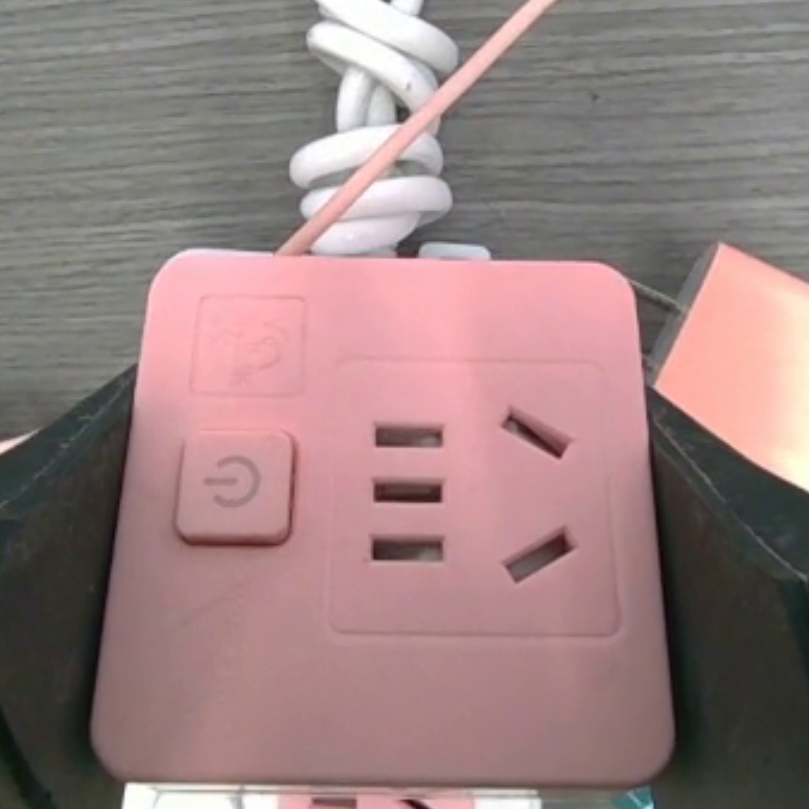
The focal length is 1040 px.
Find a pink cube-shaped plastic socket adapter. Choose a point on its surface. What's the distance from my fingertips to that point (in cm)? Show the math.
Where the fingertips would meet: at (391, 403), depth ≈ 14.9 cm
Pink cube-shaped plastic socket adapter: at (381, 616), depth ≈ 10.8 cm
Forward = object depth − fingertip depth = 10.8 − 14.9 = -4.1 cm
Right of the fingertips ≈ 0.0 cm
Down from the fingertips ≈ 1.8 cm
Total distance = √(forward² + right² + down²) = √((-4.1)² + 0.0² + 1.8²) = 4.5 cm
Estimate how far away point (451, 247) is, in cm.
21.7
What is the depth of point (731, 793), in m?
0.09
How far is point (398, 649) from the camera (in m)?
0.11
